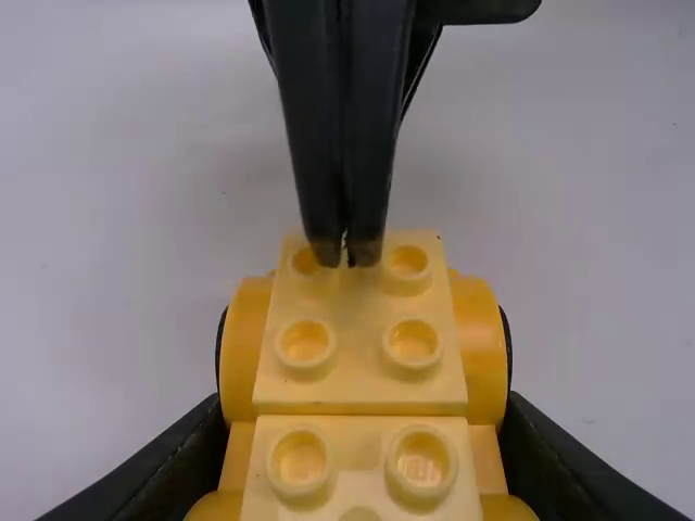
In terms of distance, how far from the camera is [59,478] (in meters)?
0.095

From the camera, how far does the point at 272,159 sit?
0.173 m

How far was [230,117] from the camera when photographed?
194mm

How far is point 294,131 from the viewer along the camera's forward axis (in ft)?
0.177

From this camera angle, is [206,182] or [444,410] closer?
[444,410]

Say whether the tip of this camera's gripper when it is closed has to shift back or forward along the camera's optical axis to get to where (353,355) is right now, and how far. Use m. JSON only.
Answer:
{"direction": "back", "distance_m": 0.028}

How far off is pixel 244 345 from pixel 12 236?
0.123 meters

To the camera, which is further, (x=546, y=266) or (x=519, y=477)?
(x=546, y=266)

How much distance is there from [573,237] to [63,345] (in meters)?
0.160

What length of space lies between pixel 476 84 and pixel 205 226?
5.94 inches

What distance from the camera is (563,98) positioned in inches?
7.94

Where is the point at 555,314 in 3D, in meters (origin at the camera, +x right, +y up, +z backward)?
(0.058, -0.014, -0.122)

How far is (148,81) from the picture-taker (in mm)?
218

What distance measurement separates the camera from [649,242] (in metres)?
0.140

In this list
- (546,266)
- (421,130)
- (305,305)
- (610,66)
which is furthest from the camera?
(610,66)

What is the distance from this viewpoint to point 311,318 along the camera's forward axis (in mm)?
69

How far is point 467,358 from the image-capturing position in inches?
3.03

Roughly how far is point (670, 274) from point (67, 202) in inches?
8.25

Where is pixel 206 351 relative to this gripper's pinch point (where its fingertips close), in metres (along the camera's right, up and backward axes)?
(-0.042, 0.011, -0.021)

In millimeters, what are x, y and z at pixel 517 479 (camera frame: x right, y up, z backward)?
(31, -41, -81)

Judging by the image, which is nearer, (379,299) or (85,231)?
(379,299)

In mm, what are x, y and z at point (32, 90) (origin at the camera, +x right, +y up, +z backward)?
(-165, 89, -214)

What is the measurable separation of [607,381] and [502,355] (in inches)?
1.99

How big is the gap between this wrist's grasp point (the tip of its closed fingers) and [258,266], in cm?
6.2

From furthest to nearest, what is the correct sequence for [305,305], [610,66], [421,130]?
[610,66]
[421,130]
[305,305]

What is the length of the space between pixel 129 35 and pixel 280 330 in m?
0.275

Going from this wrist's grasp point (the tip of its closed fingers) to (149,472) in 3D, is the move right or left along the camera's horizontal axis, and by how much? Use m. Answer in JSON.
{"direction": "left", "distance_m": 0.031}
